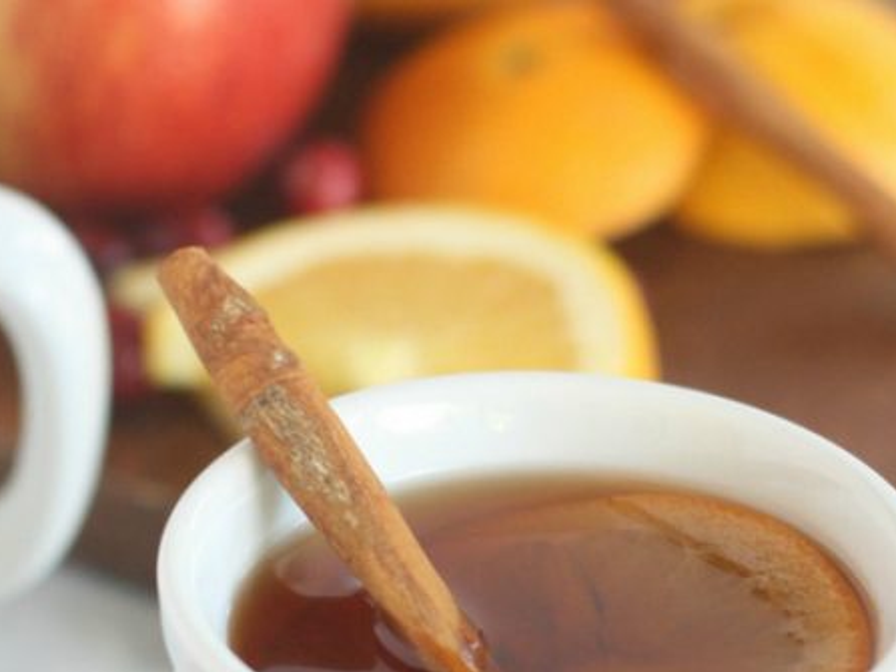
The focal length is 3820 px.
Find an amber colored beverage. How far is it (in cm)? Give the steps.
Position in the image: (574, 620)
Opposite edges: (231, 620), (868, 614)
Apparent span = sqrt((868 - 231)**2 + (620 - 614)**2) = 637 px
True span ~ 6.8 cm
Distance from the camera = focal length * true span / apparent span = 3820 * 6.8 / 637 = 40.8 cm
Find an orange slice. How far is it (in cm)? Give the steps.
Position in the image: (421, 297)
Opposite edges: (117, 293), (642, 301)
Apparent span = sqrt((642 - 117)**2 + (301 - 293)**2) = 525 px
True span ~ 8.0 cm
Distance from the camera = focal length * true span / apparent span = 3820 * 8.0 / 525 = 58.2 cm
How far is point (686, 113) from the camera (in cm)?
63.1
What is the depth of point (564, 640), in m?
0.406
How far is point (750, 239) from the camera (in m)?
0.630
